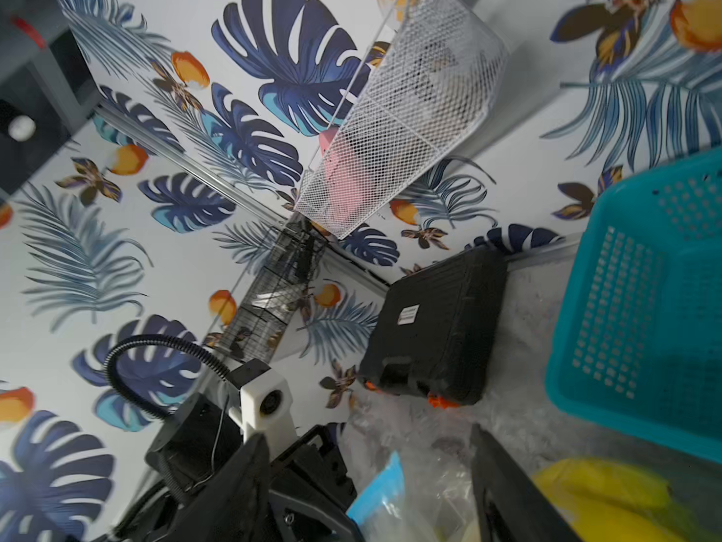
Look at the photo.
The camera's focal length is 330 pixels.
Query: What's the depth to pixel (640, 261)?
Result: About 0.375 meters from the camera.
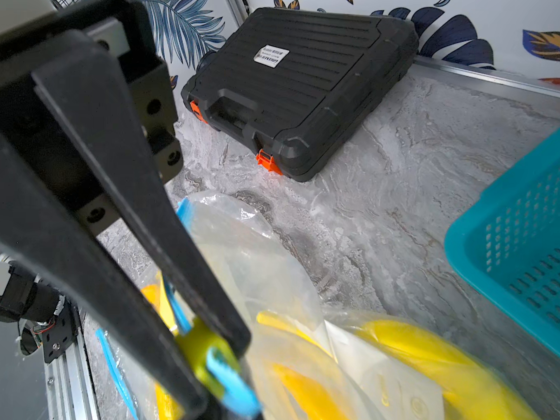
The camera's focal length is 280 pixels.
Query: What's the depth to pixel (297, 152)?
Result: About 0.406 meters from the camera.
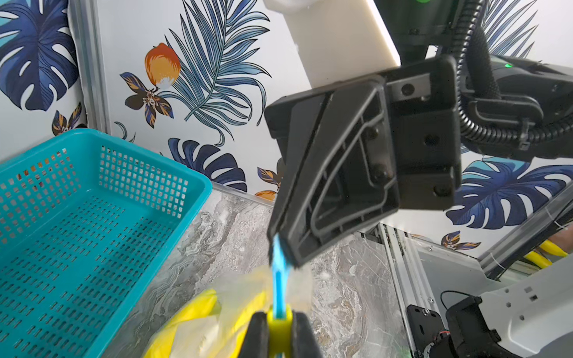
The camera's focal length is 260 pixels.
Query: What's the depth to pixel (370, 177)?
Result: About 0.133 meters from the camera.
